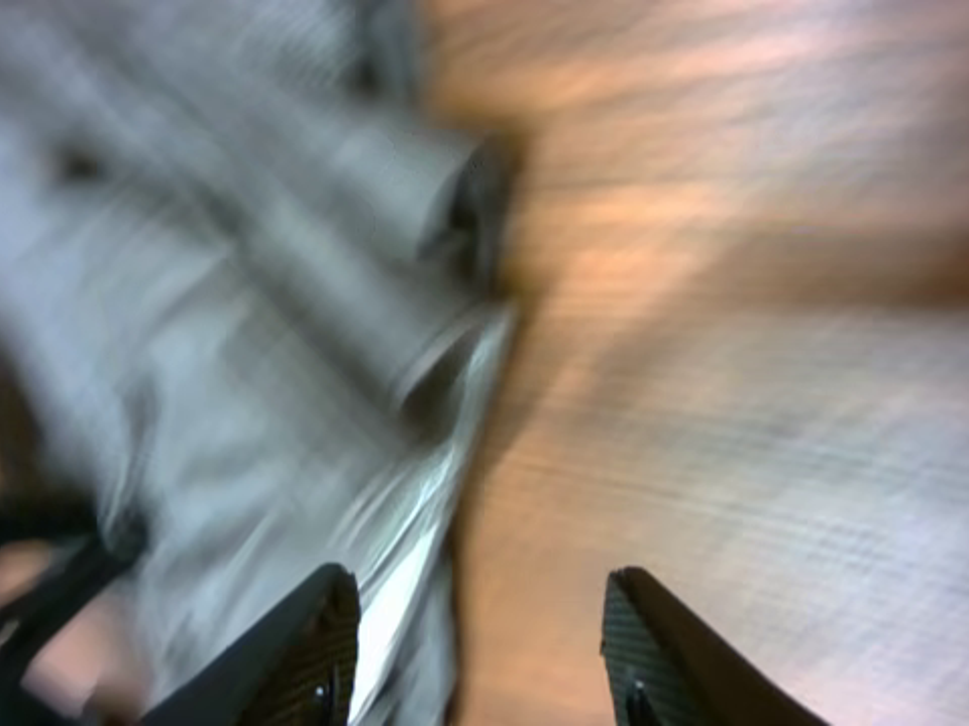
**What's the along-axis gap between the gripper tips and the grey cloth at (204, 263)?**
4.9 inches more.

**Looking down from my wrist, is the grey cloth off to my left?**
Yes

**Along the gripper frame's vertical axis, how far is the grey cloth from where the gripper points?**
Around 0.6 inches up, I think.

